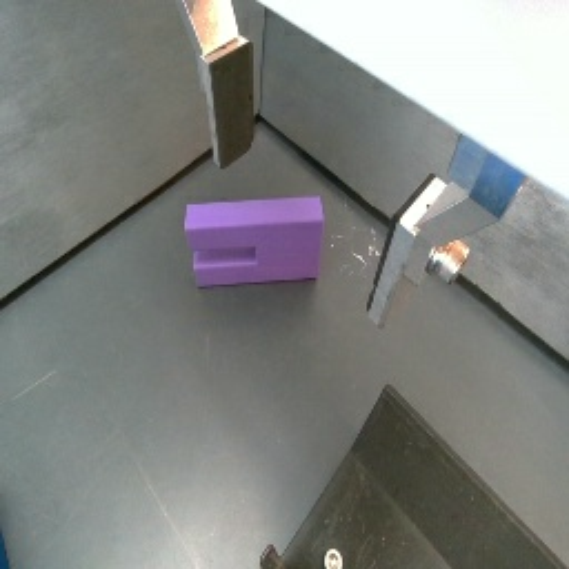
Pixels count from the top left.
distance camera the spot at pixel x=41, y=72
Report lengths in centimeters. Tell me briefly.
Approximately 28.1 cm.
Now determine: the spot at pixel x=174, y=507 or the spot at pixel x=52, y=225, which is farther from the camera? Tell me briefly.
The spot at pixel x=52, y=225.
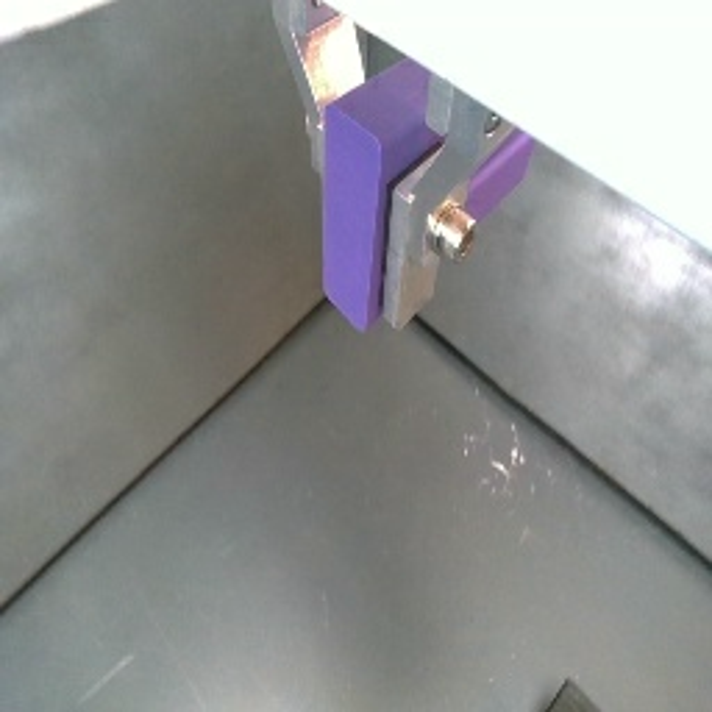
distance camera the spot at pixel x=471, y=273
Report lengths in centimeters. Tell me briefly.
Approximately 34.3 cm.
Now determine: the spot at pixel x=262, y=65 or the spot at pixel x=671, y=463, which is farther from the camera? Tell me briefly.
The spot at pixel x=262, y=65.
